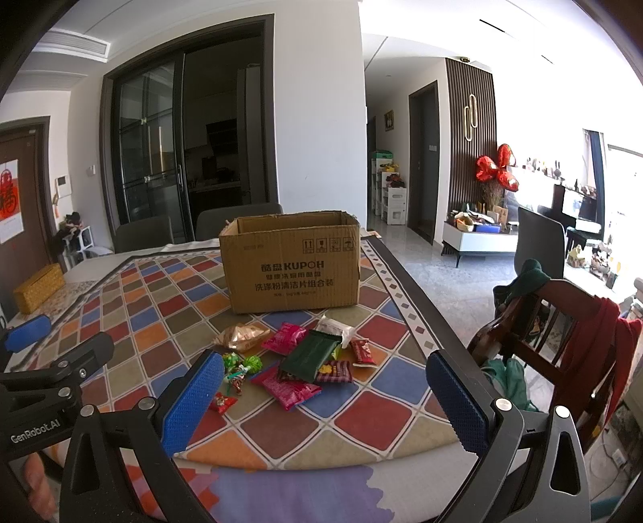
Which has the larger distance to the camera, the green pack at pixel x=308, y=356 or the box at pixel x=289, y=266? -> the box
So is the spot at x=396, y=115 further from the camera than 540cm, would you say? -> No
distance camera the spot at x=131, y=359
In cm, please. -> Estimated at 31cm.
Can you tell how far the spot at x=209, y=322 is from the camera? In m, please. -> Its depth is about 0.42m.
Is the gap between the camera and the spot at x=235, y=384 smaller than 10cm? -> No
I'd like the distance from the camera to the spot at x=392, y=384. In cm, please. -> Approximately 29cm.
